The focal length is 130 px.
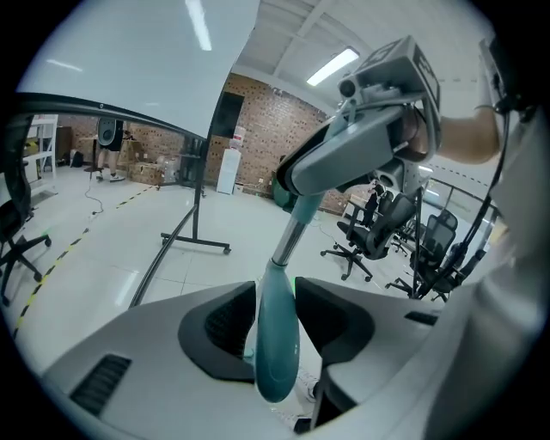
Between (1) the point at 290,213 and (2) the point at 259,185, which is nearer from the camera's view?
(1) the point at 290,213

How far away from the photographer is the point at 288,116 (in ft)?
7.313

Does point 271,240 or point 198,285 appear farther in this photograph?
point 271,240

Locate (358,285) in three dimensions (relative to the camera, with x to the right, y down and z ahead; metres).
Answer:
(0.847, 0.689, 1.078)

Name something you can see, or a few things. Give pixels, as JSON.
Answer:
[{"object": "teal pole handle", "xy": [278, 335]}]

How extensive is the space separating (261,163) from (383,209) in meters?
2.553

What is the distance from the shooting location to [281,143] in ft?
8.094

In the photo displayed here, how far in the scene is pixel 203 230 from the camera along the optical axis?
1.155 meters

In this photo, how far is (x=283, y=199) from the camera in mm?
2508

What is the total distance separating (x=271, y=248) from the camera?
4.147 feet

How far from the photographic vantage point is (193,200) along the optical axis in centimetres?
165.4

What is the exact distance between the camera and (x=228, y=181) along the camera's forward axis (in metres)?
2.230

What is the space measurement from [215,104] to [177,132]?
1.283ft

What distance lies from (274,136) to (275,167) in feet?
2.126

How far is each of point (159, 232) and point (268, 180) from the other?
7.469ft

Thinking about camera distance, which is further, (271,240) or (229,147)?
(229,147)

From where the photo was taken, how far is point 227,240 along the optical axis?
3.802ft

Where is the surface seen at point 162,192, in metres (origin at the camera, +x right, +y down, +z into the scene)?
(-1.675, -0.387, 1.543)
